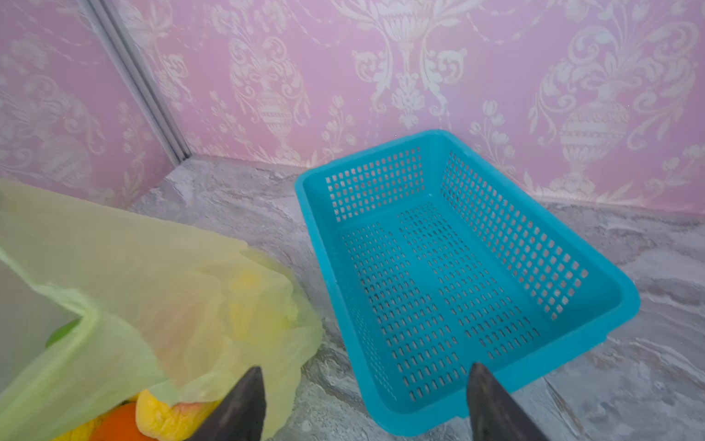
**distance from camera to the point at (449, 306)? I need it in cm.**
around 40.0 centimetres

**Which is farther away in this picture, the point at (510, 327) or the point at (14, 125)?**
the point at (14, 125)

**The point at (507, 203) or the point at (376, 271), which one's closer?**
the point at (507, 203)

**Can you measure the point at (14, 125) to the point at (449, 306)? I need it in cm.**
around 75.8 centimetres

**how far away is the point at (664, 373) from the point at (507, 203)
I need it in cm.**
around 22.1 centimetres

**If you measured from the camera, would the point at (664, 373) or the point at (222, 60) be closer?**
the point at (664, 373)

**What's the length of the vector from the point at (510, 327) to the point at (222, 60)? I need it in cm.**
around 64.7 centimetres

